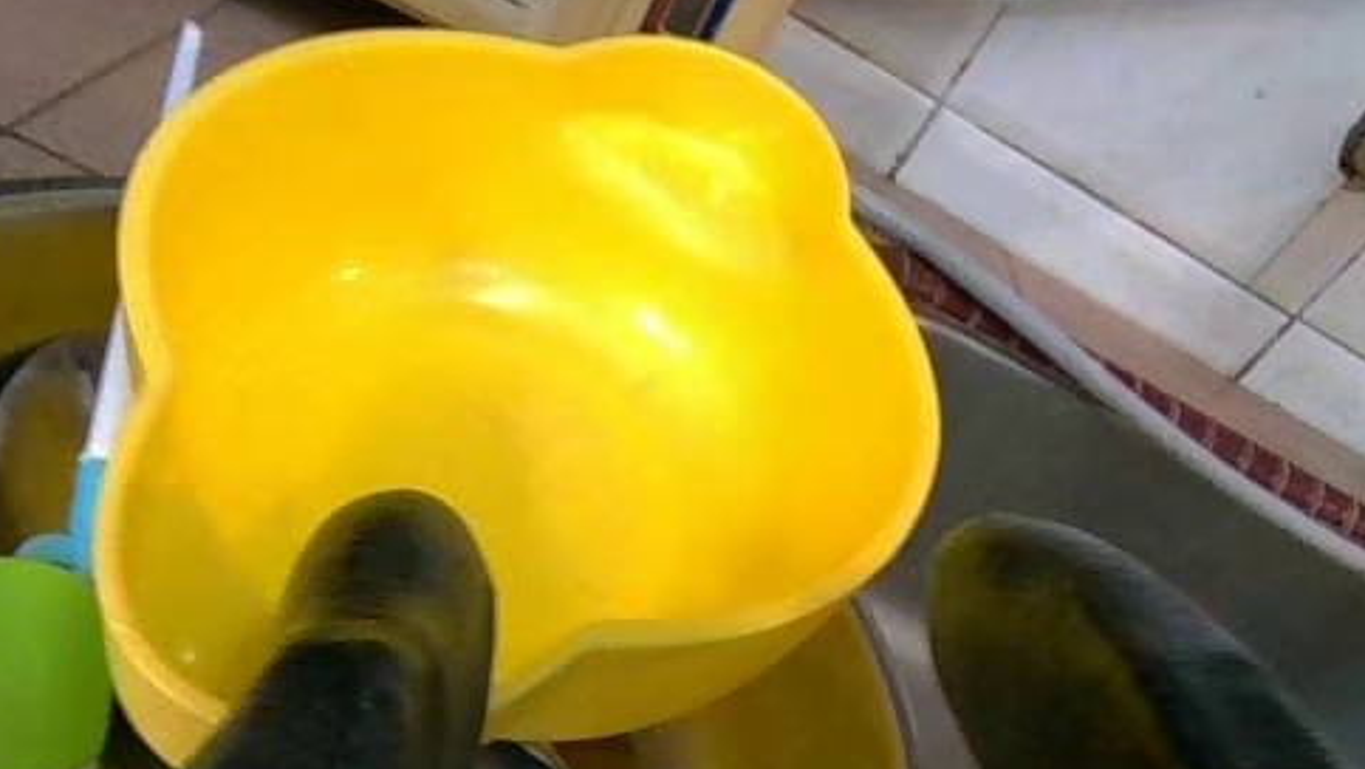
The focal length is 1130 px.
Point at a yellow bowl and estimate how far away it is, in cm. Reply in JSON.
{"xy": [563, 289], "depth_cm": 19.9}
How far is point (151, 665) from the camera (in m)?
0.112
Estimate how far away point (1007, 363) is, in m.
0.417
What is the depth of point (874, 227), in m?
0.402
